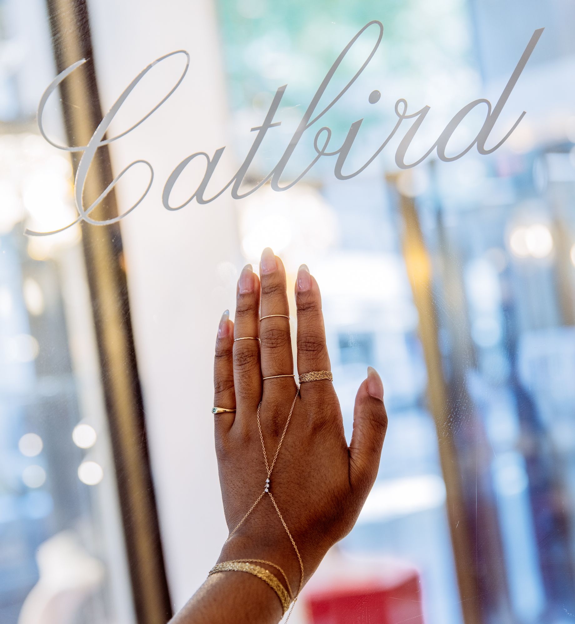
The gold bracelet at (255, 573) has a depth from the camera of 0.485 m.
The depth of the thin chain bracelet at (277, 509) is 0.512 m.
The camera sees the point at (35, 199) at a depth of 0.596 m.
